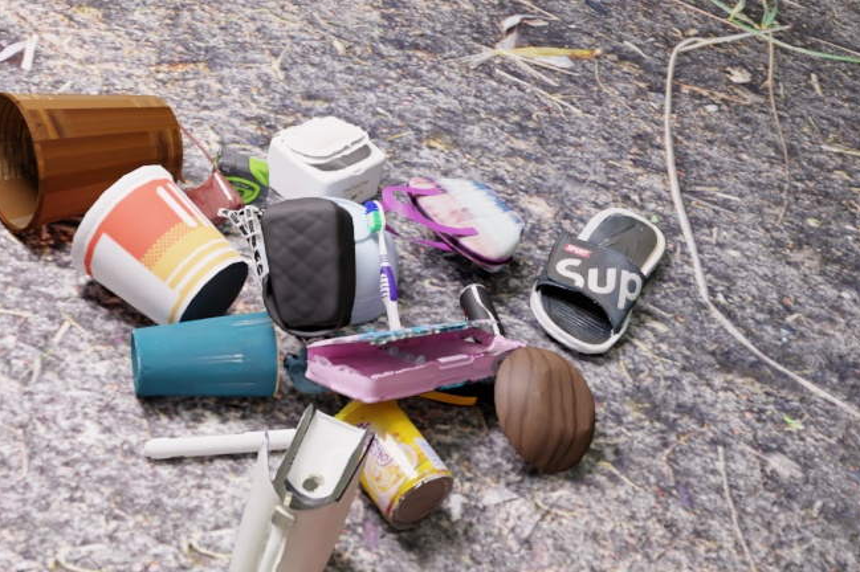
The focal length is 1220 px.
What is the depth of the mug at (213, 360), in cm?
106.9
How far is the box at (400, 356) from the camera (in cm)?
108.2
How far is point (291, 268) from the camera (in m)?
1.028
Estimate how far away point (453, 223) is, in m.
1.209
